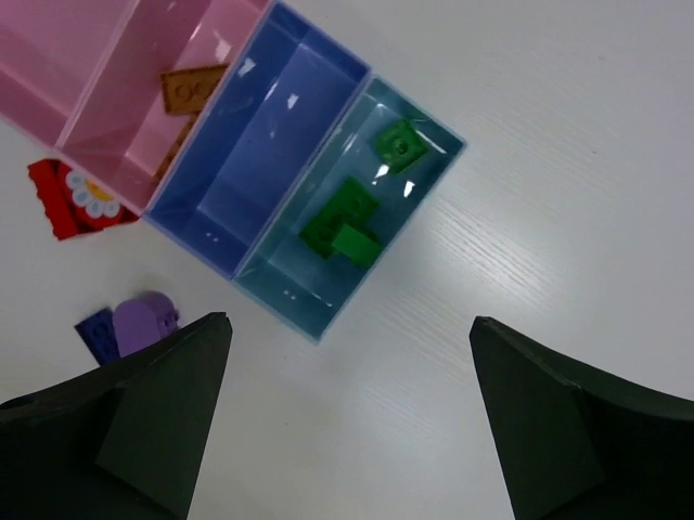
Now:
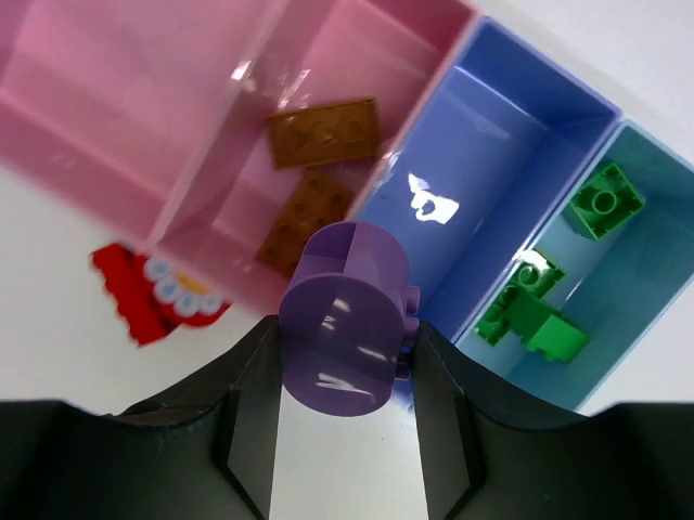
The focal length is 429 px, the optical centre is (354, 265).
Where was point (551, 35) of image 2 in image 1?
[371, 23]
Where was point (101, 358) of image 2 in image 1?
[38, 257]
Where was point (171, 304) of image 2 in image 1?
[83, 208]
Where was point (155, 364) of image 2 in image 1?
[78, 264]
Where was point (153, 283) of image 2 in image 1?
[71, 191]
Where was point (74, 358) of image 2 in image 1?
[17, 256]
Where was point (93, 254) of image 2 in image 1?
[30, 166]
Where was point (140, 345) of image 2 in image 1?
[59, 239]
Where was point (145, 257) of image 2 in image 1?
[66, 170]
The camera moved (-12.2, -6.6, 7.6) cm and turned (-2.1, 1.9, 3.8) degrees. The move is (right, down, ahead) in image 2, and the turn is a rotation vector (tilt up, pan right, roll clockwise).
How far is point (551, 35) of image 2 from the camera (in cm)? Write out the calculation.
Same point in image 1: (371, 23)
Lens distortion: small
With the camera's turn undone = (371, 23) rotated by (2.1, -1.9, -3.8) degrees = (340, 2)
Disparity in x = 340 - 551 = -211 px
Pixels from centre = 340 - 354 = -14 px
Depth = (focal length * move right - pixels from centre * move ahead) / disparity = (429 * (-12.2) - (-14) * 7.6) / (-211) = (-5233.8 - (-106.4)) / (-211) = -5127.4 / (-211) = 24.3 cm
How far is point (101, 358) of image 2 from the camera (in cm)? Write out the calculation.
Same point in image 1: (38, 257)
Lens distortion: small
With the camera's turn undone = (38, 257) rotated by (2.1, -1.9, -3.8) degrees = (15, 263)
Disparity in y = 263 - 358 = -95 px
Pixels from centre = 263 - 265 = -2 px
Depth = (focal length * move down - pixels from centre * move ahead) / disparity = (429 * (-6.6) - (-2) * 7.6) / (-95) = (-2831.4 - (-15.2)) / (-95) = -2816.2 / (-95) = 29.6 cm
